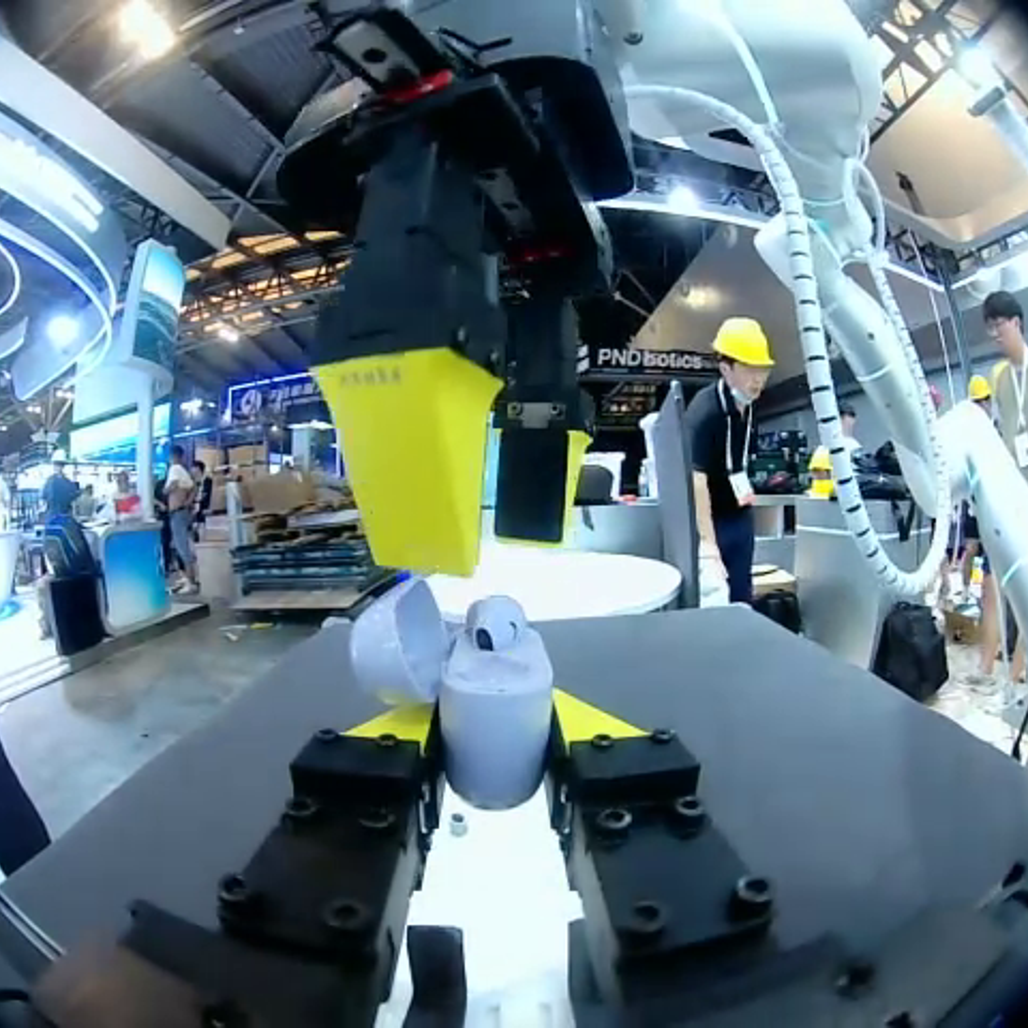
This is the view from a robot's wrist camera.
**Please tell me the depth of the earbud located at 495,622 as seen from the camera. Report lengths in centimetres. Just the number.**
10.2

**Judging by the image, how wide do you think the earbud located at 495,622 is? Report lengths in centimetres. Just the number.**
1.4

